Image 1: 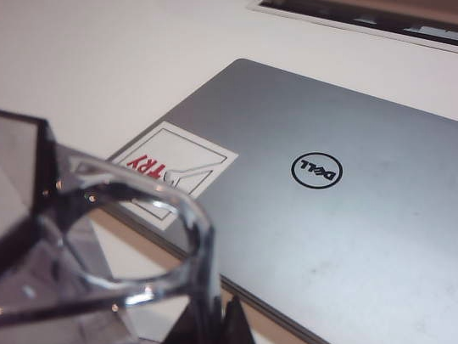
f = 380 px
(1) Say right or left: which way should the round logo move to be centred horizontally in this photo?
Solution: Left.
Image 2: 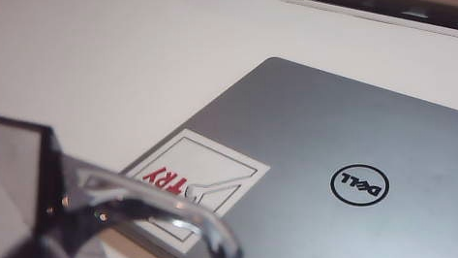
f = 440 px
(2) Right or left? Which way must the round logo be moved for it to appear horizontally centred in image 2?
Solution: Left.
